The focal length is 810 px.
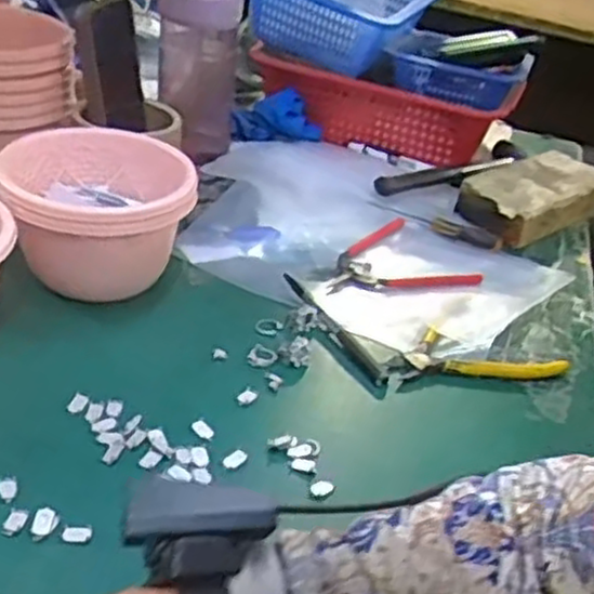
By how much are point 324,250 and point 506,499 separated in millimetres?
424

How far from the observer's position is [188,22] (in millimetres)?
812

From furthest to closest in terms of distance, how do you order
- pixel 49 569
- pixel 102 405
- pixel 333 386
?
1. pixel 333 386
2. pixel 102 405
3. pixel 49 569

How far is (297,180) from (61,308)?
1.029 ft

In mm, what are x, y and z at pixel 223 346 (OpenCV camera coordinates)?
(-57, 39, 637)

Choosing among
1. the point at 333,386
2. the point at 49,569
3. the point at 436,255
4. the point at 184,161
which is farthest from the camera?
the point at 436,255

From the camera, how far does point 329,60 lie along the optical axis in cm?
96.7

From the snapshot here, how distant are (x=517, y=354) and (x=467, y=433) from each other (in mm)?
130

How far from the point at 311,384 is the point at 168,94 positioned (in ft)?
1.39

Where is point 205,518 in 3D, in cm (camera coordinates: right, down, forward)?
(-4.1, 10.0, 36.2)

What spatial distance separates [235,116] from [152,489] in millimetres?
671

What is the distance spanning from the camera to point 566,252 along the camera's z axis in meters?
0.86

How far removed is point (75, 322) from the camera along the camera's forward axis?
635mm

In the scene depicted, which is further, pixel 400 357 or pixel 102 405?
pixel 400 357

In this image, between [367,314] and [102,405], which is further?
[367,314]

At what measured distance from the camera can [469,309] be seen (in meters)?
0.72

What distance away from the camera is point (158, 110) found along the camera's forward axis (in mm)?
795

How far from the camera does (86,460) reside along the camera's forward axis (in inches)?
20.27

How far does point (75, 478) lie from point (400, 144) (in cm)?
62.9

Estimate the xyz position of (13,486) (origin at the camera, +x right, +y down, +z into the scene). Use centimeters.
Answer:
(-16.9, 11.3, 48.5)

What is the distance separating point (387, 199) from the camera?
0.87 metres

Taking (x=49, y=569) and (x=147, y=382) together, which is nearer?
(x=49, y=569)

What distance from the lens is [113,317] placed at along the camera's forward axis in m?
0.65
